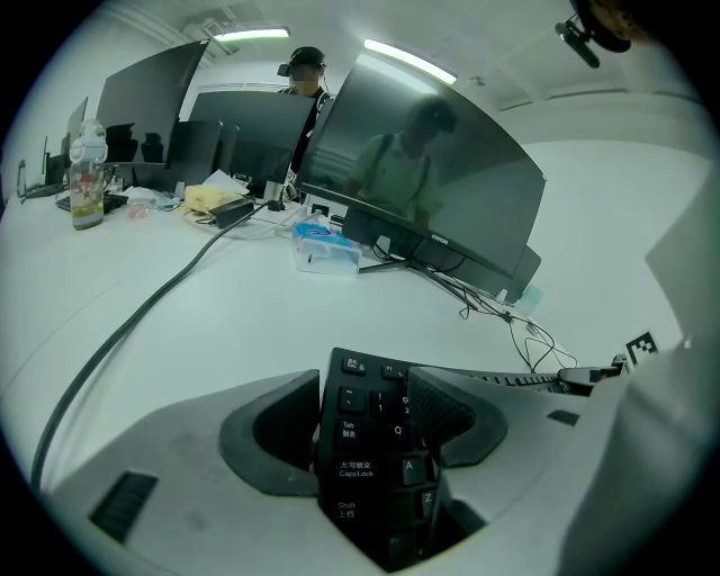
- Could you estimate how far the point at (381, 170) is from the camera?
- Close to 27.7 centimeters.
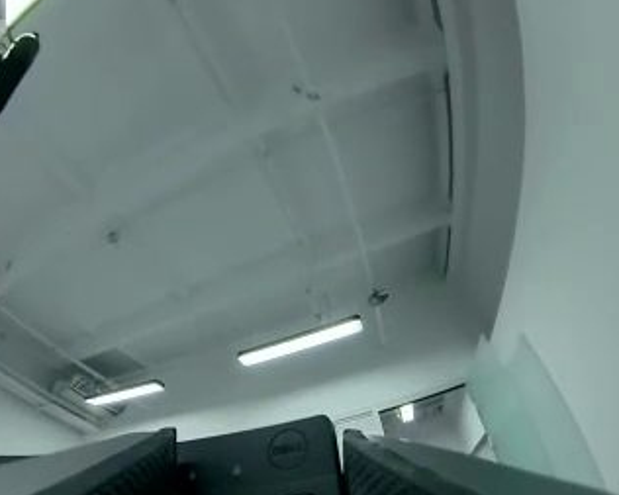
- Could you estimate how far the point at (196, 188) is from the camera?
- Close to 224.6 centimeters.
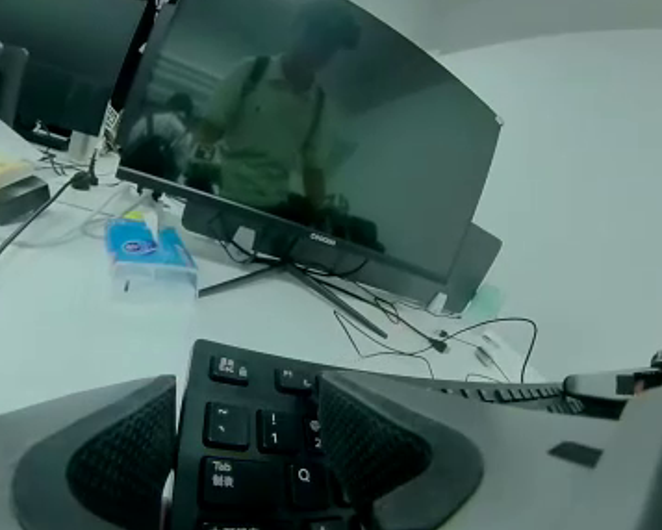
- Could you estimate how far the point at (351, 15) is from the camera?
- Close to 32.1 centimeters.
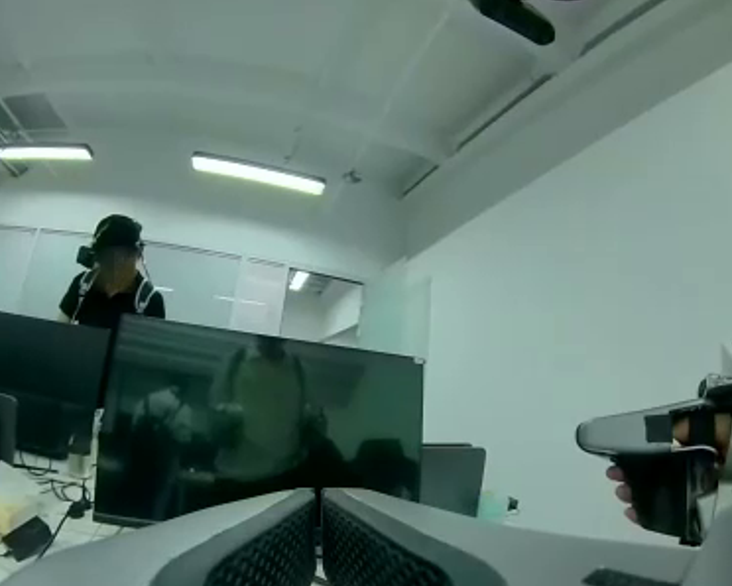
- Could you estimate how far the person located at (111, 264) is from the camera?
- Close to 88.0 centimeters.
